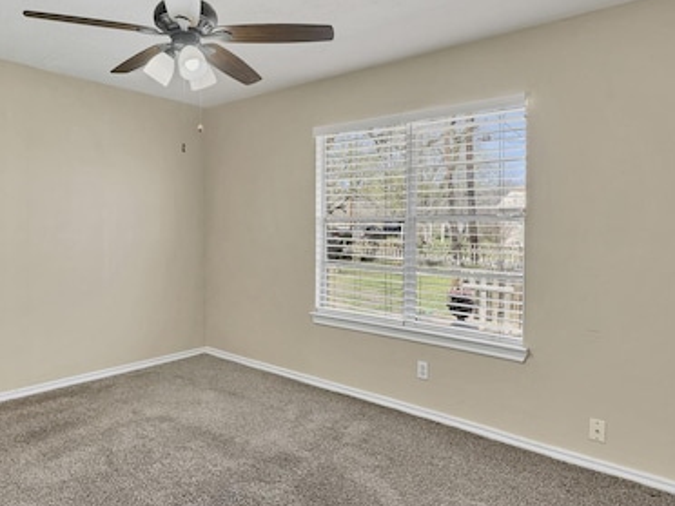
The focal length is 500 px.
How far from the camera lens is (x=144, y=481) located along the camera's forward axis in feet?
8.22

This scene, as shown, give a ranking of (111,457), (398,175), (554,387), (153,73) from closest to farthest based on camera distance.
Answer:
(153,73) < (111,457) < (554,387) < (398,175)

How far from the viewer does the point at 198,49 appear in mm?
2167

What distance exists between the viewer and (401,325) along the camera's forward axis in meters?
3.79

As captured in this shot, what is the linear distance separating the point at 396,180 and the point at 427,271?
698 millimetres

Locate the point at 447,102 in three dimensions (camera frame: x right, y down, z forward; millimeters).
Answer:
(702, -1018, 3490)

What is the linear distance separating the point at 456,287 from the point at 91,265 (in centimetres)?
287

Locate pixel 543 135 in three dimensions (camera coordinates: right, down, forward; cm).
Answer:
(117, -71, 318)

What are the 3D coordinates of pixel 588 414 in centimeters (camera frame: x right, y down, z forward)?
(134, 88, 313)

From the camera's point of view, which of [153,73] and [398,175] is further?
[398,175]

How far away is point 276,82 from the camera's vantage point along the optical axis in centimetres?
410

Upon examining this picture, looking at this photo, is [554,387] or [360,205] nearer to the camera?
[554,387]

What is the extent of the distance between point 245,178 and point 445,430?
2.63 metres

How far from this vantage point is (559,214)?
3.17 meters

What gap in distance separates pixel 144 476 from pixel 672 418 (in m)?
2.70

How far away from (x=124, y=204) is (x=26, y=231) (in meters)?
0.89

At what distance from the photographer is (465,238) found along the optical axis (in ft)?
11.6

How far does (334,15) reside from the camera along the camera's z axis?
9.26ft

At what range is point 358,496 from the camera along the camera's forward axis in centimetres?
258

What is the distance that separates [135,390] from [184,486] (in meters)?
1.54

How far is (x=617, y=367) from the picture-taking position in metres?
3.04

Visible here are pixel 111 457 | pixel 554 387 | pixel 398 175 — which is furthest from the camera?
pixel 398 175
